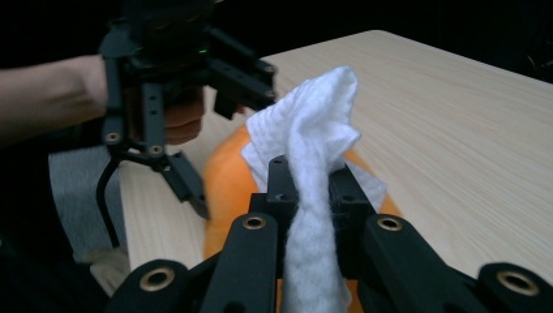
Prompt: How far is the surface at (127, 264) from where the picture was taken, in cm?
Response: Roughly 33.5 centimetres.

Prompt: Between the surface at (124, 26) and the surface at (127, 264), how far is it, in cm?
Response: That's roughly 27.6 centimetres.

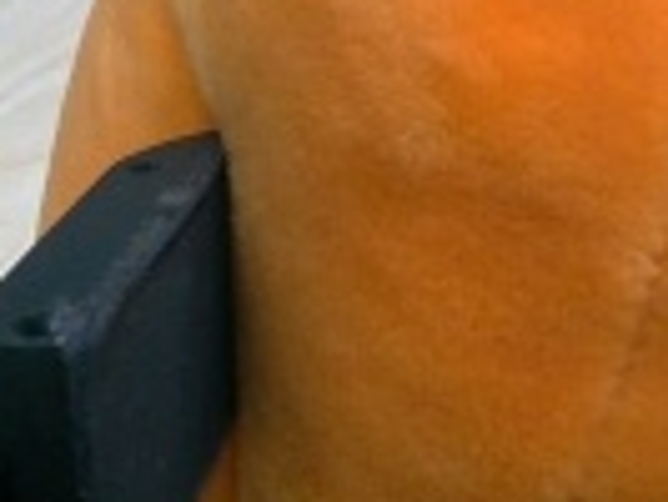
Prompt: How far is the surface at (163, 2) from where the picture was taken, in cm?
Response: Roughly 9.2 centimetres.

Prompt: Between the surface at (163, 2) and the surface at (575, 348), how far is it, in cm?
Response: That's roughly 4.6 centimetres.

